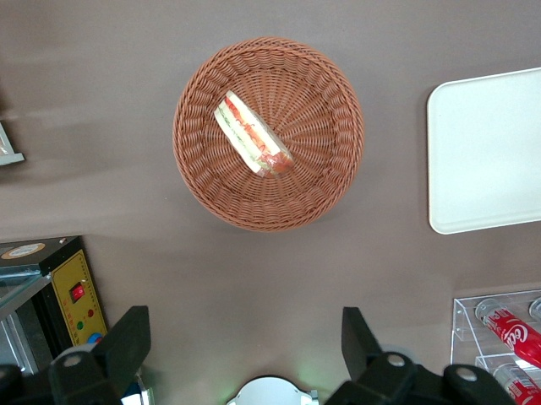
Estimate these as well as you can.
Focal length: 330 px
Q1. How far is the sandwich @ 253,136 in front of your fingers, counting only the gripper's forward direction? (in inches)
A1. 12

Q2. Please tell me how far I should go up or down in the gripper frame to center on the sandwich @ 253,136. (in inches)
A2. up 4

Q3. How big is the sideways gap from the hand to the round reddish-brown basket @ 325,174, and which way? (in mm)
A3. right 104

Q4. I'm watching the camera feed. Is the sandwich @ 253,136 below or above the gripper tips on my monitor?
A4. above

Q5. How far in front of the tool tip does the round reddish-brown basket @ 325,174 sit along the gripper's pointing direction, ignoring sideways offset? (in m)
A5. 0.40

